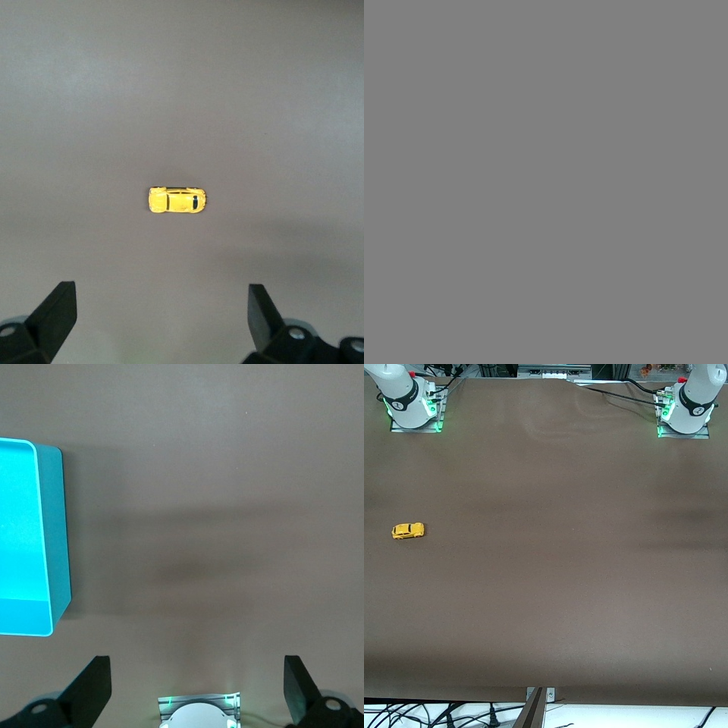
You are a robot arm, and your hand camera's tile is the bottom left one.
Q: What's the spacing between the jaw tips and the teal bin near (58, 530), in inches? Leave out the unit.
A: 17.3
